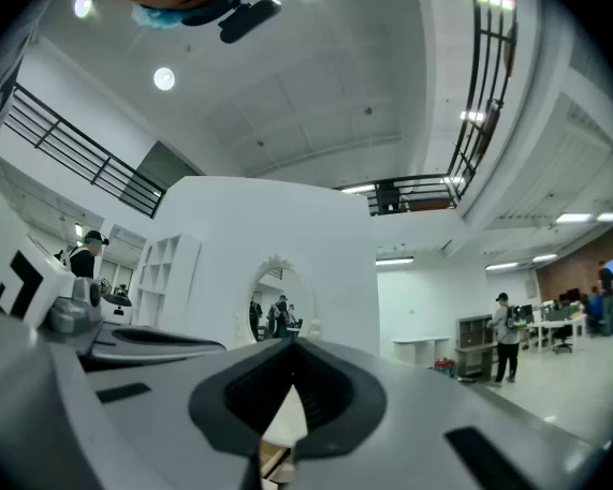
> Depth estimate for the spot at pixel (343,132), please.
4.05 meters
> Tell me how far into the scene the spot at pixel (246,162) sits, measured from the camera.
5.11 meters
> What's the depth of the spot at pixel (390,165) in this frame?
4.75 meters
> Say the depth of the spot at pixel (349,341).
0.81 meters
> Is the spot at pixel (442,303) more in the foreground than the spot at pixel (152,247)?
No
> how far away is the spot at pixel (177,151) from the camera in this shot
3.10 meters
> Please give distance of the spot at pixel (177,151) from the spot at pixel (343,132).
4.40 meters
